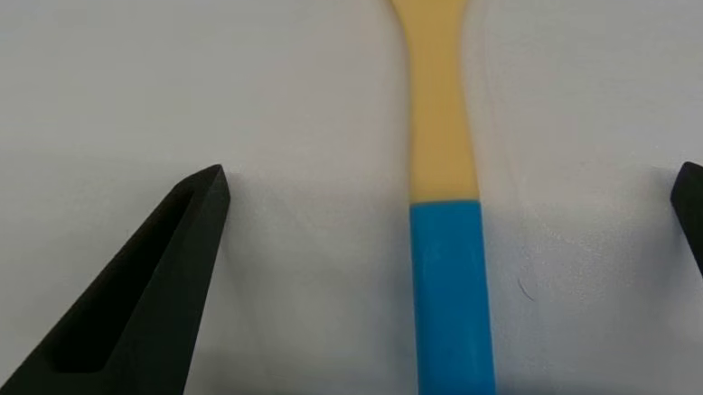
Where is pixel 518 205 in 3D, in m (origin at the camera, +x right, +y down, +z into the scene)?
(0.034, 0.002, 0.115)

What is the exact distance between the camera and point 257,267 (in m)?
0.120

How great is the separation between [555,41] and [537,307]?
0.054 m

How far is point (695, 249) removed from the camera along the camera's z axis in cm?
10.6

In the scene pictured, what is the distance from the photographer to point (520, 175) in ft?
0.378

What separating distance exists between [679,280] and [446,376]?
0.051m

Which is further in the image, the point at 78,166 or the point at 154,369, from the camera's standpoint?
the point at 78,166

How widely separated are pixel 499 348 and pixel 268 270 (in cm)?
4.9

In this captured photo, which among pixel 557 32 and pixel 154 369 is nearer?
pixel 154 369

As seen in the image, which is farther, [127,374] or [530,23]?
[530,23]

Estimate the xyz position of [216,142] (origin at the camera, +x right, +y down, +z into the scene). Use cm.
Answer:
(-2.7, -1.1, 12.3)

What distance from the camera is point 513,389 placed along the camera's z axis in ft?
0.369

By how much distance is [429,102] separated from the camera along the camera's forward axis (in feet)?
0.386

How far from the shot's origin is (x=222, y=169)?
120 mm

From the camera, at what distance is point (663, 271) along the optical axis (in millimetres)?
110

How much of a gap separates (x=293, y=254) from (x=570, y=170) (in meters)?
0.058

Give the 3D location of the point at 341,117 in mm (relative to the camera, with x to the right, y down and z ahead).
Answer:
(-2, -16, 121)

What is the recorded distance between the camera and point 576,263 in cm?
11.2

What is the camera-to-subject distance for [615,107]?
0.113 metres

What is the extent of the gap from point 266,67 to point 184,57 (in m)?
0.017

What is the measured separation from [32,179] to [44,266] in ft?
0.060
